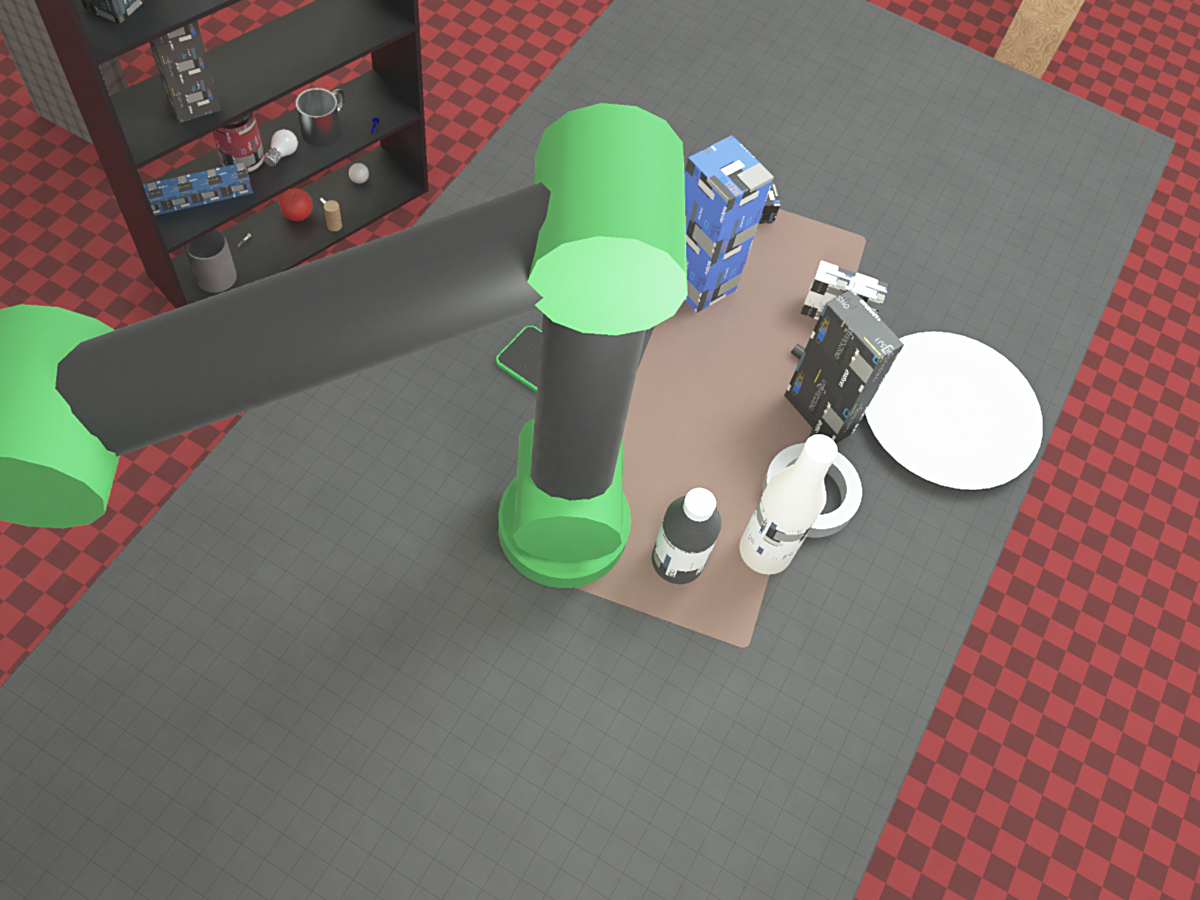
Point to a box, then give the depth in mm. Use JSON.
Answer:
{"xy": [842, 366], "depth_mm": 1223}

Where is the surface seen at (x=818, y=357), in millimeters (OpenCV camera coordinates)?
(244, -103, 1254)

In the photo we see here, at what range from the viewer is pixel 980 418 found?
4.474 ft

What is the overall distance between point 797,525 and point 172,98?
135.4 centimetres

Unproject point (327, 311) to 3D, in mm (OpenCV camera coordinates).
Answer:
(-182, -93, 752)

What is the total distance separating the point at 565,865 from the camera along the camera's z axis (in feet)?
3.516

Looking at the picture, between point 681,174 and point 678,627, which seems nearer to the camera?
point 681,174

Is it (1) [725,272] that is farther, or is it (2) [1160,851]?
(2) [1160,851]

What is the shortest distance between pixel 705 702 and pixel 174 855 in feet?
1.742

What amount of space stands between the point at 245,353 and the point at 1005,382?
3.183ft

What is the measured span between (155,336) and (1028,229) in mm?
1193

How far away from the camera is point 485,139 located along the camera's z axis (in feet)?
8.481

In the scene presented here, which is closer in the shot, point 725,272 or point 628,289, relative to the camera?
point 628,289

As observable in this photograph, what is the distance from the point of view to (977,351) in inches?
55.06

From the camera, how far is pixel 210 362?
75.1 cm

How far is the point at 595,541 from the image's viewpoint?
1.127 metres

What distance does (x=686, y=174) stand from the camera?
126.7 centimetres

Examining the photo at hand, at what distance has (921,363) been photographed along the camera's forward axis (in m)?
1.391
